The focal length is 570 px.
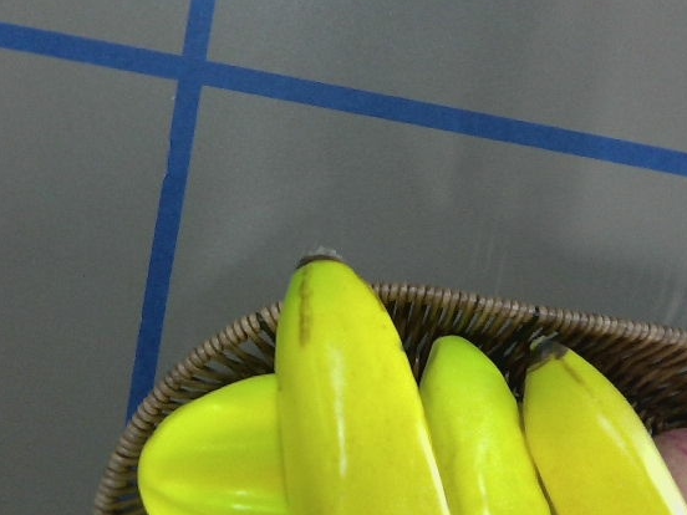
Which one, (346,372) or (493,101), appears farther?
(493,101)

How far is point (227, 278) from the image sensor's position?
25.2cm

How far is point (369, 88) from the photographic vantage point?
24.8 centimetres

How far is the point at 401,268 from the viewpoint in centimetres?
25.6

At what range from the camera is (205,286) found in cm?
25.2

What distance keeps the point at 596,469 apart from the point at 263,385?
11.1cm

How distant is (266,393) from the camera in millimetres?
197

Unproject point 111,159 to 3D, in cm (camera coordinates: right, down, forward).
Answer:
(-9.9, -4.2, 24.5)

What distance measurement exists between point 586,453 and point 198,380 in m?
0.139

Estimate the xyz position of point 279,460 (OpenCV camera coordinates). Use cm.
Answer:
(-2.1, 6.8, 18.9)

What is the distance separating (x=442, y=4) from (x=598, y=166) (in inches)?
3.86

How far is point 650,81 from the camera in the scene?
25.4 cm

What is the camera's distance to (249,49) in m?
0.243

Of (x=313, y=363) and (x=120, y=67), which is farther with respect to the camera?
(x=120, y=67)

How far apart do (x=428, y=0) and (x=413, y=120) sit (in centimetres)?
5.0

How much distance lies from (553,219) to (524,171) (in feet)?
0.083

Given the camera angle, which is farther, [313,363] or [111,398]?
[111,398]

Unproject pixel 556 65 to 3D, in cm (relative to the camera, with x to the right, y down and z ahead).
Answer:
(9.2, -8.3, 25.1)

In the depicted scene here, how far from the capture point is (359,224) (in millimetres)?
253

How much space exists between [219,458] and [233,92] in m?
0.148

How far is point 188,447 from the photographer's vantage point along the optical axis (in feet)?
0.627
